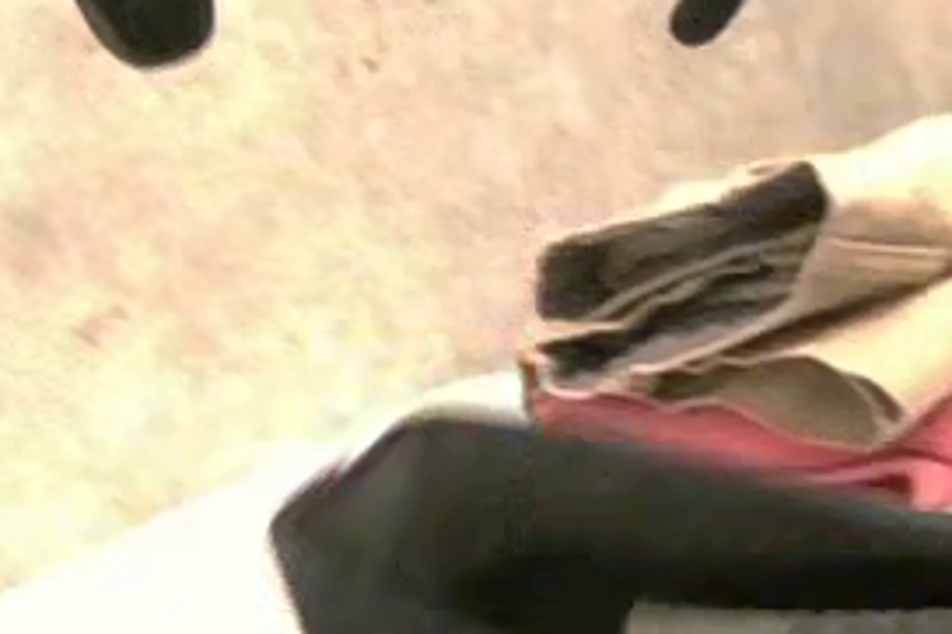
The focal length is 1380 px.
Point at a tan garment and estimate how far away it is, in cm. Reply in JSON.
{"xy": [736, 257], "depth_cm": 47.5}
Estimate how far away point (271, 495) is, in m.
0.71
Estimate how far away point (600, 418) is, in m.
0.55
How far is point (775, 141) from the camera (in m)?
1.23
